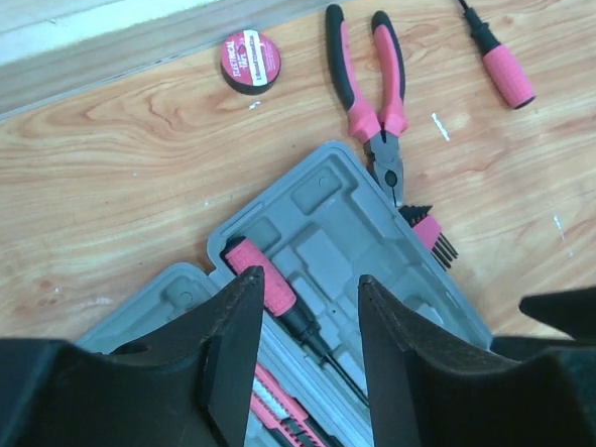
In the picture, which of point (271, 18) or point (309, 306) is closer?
point (309, 306)

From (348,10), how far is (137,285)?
0.863ft

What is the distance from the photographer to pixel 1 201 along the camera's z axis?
0.793 ft

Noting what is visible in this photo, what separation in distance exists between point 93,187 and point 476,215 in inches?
11.47

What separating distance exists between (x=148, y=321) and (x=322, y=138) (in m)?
0.175

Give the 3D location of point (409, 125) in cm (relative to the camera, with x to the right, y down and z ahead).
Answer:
(9.2, -8.0, 32.0)

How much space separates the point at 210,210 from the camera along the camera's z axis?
10.73 inches

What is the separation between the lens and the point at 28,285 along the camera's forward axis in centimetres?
24.0

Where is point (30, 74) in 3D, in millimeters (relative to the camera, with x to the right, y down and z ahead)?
(-146, -82, 220)

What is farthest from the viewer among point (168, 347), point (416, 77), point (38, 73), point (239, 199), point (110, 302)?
point (416, 77)

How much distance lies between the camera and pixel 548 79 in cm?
36.5

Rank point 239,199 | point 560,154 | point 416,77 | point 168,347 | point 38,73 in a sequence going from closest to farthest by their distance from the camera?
1. point 168,347
2. point 38,73
3. point 239,199
4. point 416,77
5. point 560,154

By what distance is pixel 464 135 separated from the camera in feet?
1.092

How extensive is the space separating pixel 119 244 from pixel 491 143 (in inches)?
12.14

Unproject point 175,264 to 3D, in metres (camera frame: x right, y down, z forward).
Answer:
(-0.075, 0.026, 0.246)

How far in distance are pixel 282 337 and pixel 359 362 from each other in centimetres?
6.4

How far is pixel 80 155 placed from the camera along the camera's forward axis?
0.839 feet

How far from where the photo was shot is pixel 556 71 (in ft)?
1.210

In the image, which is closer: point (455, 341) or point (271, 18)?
point (455, 341)

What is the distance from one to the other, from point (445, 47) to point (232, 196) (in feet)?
0.745

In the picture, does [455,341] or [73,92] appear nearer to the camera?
[455,341]

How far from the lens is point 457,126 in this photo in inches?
13.06

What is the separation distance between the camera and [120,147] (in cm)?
26.2
